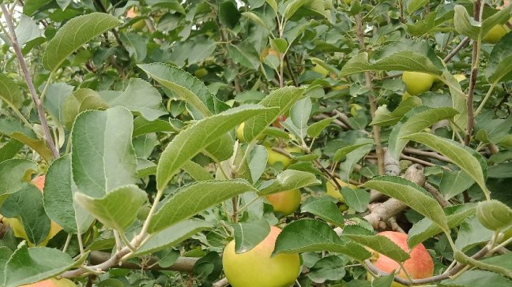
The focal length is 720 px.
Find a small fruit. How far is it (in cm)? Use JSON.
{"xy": [260, 268], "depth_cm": 64.4}
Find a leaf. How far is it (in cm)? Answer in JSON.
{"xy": [198, 140], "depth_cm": 43.7}
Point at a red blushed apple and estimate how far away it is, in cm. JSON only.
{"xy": [408, 267], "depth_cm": 72.8}
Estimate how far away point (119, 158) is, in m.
0.469
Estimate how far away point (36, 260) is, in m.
0.491
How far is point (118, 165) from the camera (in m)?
0.470
